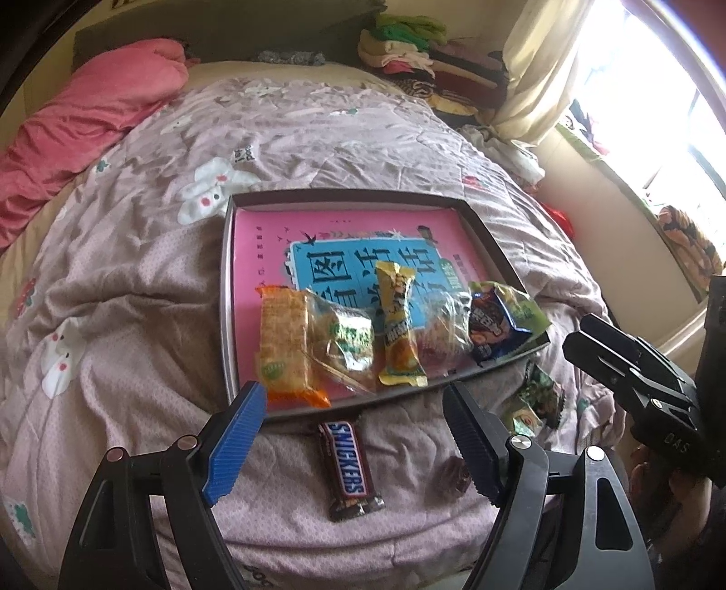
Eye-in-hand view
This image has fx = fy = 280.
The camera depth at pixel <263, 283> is 24.1 centimetres.
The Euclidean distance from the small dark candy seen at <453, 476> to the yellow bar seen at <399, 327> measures 12.9 centimetres.
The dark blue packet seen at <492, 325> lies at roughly 22.9 centimetres from the camera.
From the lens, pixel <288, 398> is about 17.6 centimetres away.
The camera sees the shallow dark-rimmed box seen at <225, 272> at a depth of 21.6 centimetres.
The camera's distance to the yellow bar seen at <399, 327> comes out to 21.5 centimetres.
